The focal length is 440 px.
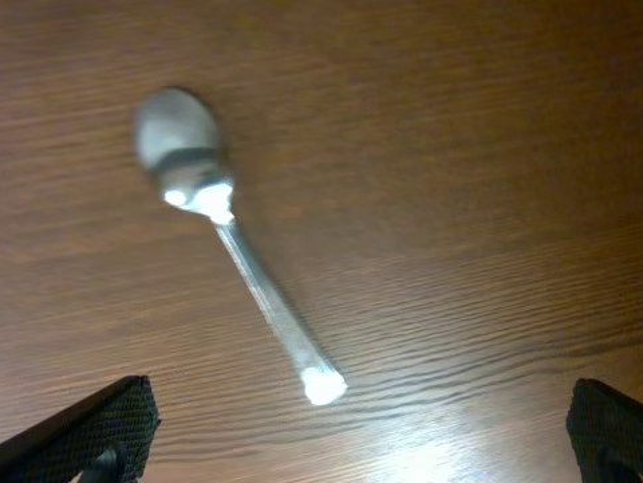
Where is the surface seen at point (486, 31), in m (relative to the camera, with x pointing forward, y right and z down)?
(0.230, 0.091, -0.115)

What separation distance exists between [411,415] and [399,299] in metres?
0.074

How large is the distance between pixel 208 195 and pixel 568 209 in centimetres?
20.7

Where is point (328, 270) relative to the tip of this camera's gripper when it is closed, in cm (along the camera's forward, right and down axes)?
(14.8, -0.3, -1.8)

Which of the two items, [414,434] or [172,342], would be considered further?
[414,434]

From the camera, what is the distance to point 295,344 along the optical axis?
248 millimetres

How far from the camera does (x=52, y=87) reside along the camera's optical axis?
8.60 inches

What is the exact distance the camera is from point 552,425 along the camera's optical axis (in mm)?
272

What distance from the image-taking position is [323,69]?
0.743 ft

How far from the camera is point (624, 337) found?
267mm

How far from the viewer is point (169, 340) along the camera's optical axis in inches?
9.52

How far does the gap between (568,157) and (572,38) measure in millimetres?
67

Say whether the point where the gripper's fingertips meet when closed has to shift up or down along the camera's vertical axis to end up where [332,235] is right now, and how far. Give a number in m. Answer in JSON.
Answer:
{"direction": "up", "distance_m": 0.038}

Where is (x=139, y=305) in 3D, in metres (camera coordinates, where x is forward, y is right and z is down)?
(0.238, -0.095, 0.034)

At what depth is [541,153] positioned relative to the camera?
0.797 ft

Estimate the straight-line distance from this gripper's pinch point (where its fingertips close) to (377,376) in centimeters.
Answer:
16.9

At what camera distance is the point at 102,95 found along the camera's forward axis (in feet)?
0.724

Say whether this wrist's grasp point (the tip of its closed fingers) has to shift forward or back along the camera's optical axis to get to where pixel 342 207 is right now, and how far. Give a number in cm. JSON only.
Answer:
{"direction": "forward", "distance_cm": 14.4}

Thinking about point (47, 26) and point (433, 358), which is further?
point (433, 358)

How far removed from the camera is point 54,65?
217 millimetres

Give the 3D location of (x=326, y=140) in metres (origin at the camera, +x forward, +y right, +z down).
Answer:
(0.232, 0.003, -0.054)

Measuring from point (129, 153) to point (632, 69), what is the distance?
0.938 ft

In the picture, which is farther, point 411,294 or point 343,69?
point 411,294

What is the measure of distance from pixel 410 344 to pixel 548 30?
19.6 cm

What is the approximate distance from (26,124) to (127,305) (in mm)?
100
